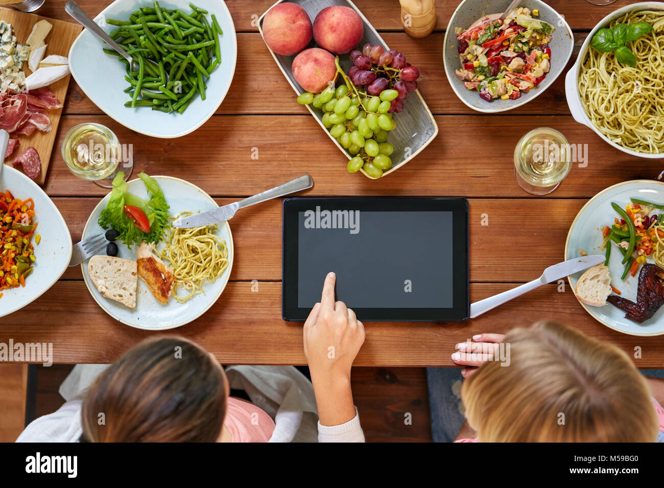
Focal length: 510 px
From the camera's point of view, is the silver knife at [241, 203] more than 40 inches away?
Nope
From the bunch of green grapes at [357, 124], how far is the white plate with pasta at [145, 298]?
~37.9 centimeters
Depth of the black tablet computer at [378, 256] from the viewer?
~72.0 centimeters
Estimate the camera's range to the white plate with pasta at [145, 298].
~71.3 centimeters
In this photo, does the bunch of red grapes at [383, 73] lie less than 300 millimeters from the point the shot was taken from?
Nope
